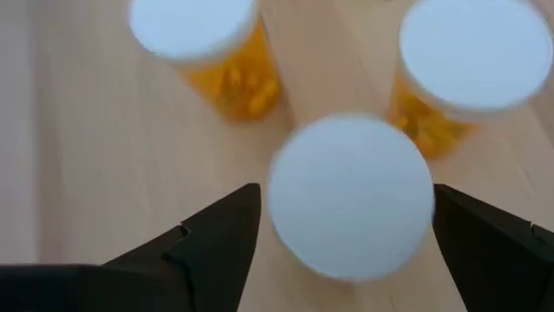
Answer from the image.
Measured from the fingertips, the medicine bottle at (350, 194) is 0.9 inches away.
